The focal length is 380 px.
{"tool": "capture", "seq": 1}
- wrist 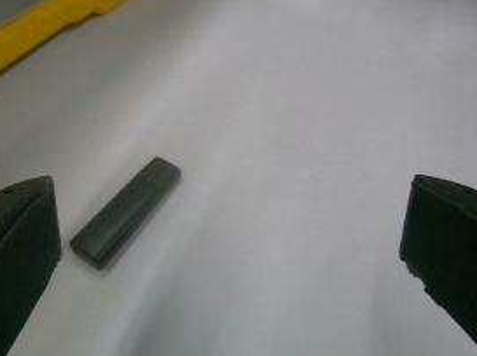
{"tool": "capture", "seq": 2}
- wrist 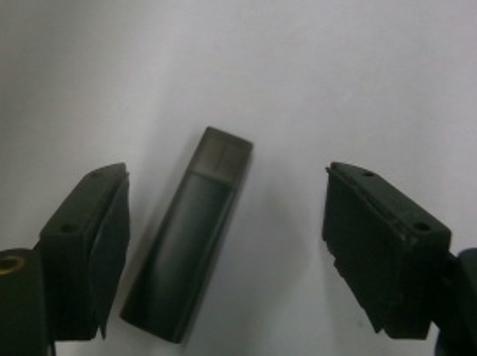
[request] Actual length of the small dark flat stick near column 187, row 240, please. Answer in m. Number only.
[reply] 0.062
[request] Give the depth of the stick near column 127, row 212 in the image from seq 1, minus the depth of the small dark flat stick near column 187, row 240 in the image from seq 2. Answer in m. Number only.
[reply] 0.064
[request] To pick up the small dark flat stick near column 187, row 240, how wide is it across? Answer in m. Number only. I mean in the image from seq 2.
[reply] 0.018
